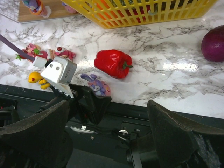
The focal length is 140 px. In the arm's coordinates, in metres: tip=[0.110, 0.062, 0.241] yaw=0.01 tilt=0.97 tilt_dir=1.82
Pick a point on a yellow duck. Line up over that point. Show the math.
Yellow duck: at (36, 78)
Going straight down, the gripper lands at: (138, 96)
Gap right in the image: about -0.307 m
Gap up in the image: about 0.055 m
Image right, in the arm's axes = (cos(yaw), sin(yaw)) = (cos(0.01), sin(0.01)) = (1.000, 0.010)
Image up, in the arm's axes = (-sin(yaw), cos(yaw)) = (-0.010, 1.000)
Move = gap right * image right + gap up * image up = -0.307 * (1.000, 0.010) + 0.055 * (-0.010, 1.000) = (-0.308, 0.052) m
Goal = tip + move = (0.110, 0.062) + (-0.308, 0.052) = (-0.198, 0.114) m
Length of the move = sqrt((-0.308)^2 + 0.052^2) = 0.312 m
Lined up before moving (within 0.02 m)? 0.312 >= 0.02, so no
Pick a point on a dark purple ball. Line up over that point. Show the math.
Dark purple ball: at (213, 44)
Going straight down, the gripper lands at: (138, 96)
Gap right in the image: about 0.161 m
Gap up in the image: about 0.106 m
Image right, in the arm's axes = (cos(yaw), sin(yaw)) = (cos(0.01), sin(0.01)) = (1.000, 0.010)
Image up, in the arm's axes = (-sin(yaw), cos(yaw)) = (-0.010, 1.000)
Move = gap right * image right + gap up * image up = 0.161 * (1.000, 0.010) + 0.106 * (-0.010, 1.000) = (0.160, 0.108) m
Goal = tip + move = (0.110, 0.062) + (0.160, 0.108) = (0.270, 0.170) m
Length of the move = sqrt(0.160^2 + 0.108^2) = 0.193 m
Lined up before moving (within 0.02 m)? 0.193 >= 0.02, so no
